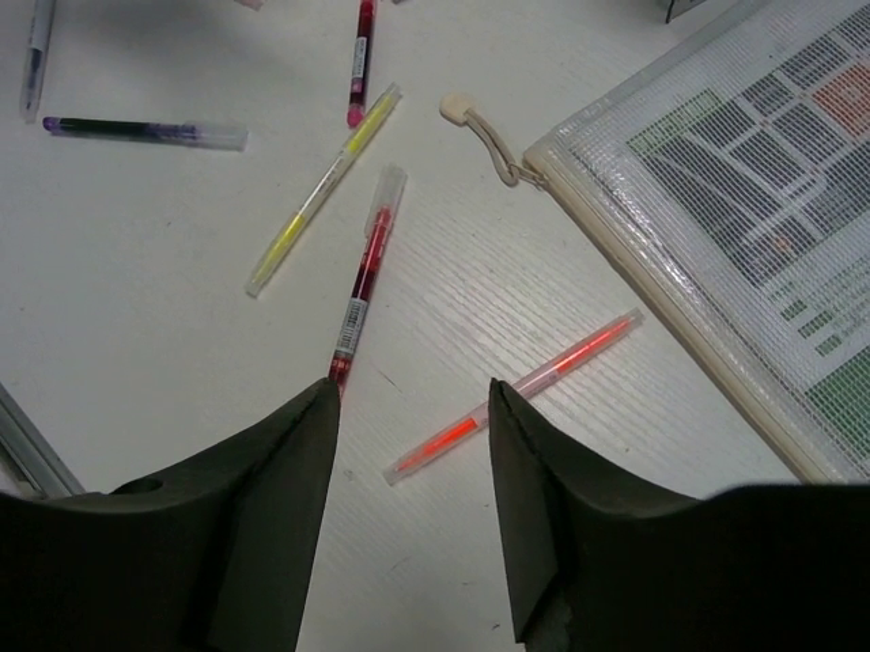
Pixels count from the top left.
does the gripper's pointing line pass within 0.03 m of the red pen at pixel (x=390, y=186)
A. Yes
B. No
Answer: B
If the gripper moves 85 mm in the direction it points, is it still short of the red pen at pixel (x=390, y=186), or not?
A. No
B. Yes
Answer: B
